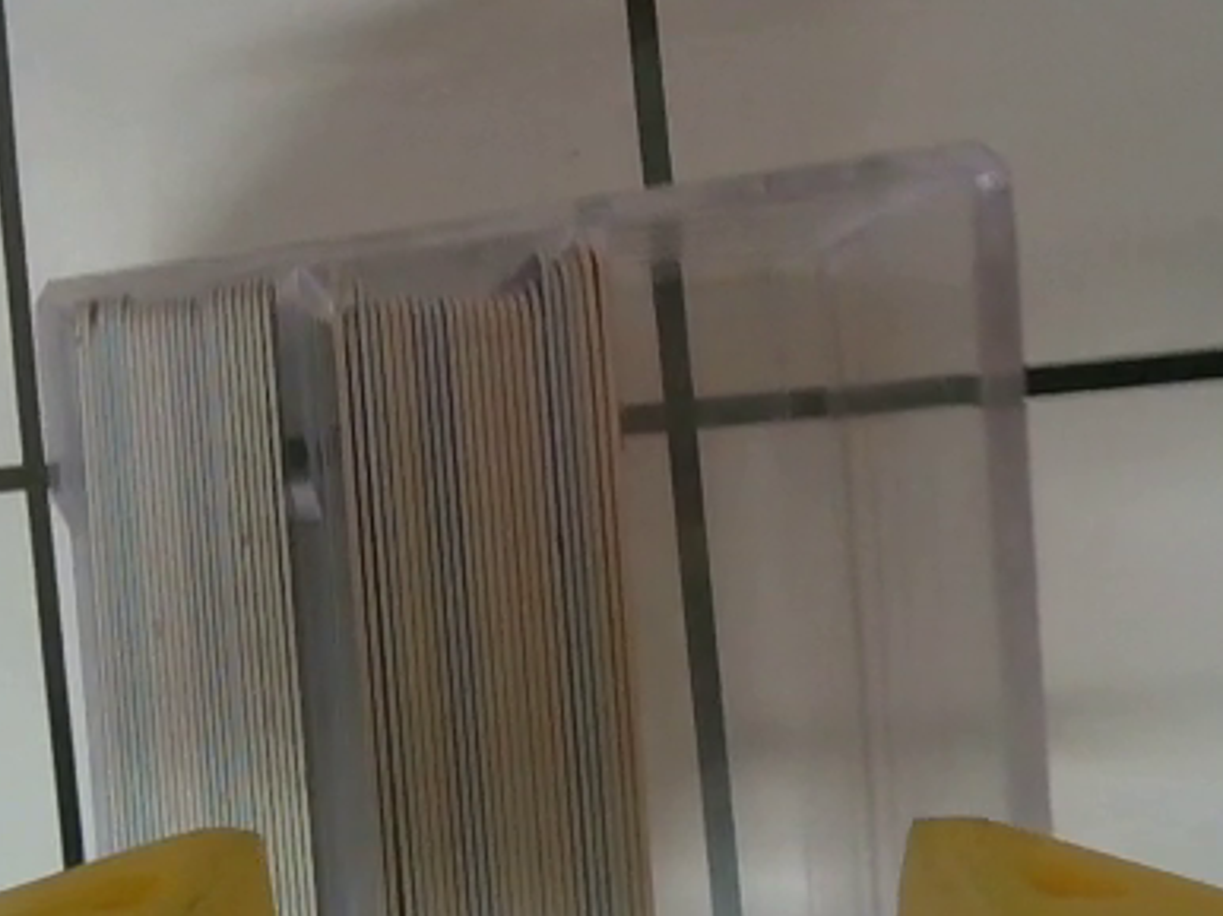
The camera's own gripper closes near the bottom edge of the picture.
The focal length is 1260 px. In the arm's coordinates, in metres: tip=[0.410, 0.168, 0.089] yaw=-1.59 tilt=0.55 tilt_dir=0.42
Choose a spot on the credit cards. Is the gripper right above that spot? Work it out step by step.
Credit cards: at (470, 705)
Spot straight below the gripper: (621, 841)
Gap right in the picture: about -0.011 m
Gap up in the picture: about 0.012 m
Picture right, in the arm's axes = (cos(yaw), sin(yaw)) = (cos(-1.59), sin(-1.59)) = (-0.019, -1.000)
Picture up, in the arm's axes = (-sin(yaw), cos(yaw)) = (1.000, -0.019)
Move = gap right * picture right + gap up * picture up = -0.011 * (-0.019, -1.000) + 0.012 * (1.000, -0.019) = (0.012, 0.011) m
New position = tip + move = (0.410, 0.168) + (0.012, 0.011) = (0.422, 0.179) m
Length of the move = sqrt(0.012^2 + 0.011^2) = 0.016 m
Lined up (within 0.02 m)? 0.016 < 0.02, so yes
